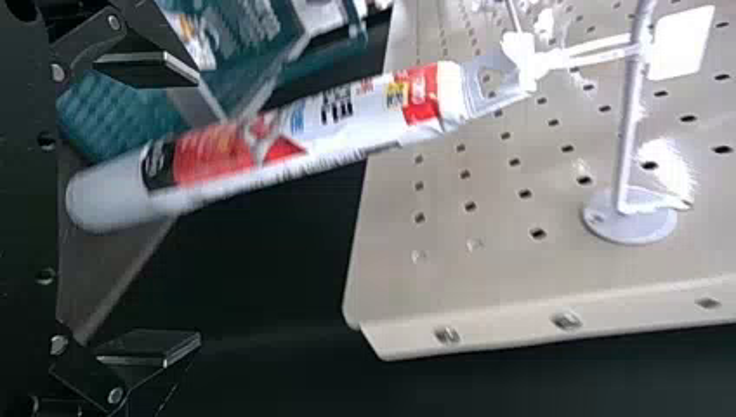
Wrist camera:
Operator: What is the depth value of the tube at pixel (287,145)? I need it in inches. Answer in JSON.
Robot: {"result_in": 5.3}
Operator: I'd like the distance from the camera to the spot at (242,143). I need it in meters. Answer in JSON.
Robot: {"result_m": 0.143}
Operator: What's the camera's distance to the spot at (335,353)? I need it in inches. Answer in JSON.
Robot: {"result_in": 8.3}
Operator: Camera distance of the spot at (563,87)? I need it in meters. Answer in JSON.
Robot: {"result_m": 0.256}
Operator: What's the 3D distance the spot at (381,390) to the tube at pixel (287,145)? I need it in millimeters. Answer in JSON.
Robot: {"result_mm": 128}
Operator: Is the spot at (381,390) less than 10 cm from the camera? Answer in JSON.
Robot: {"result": false}
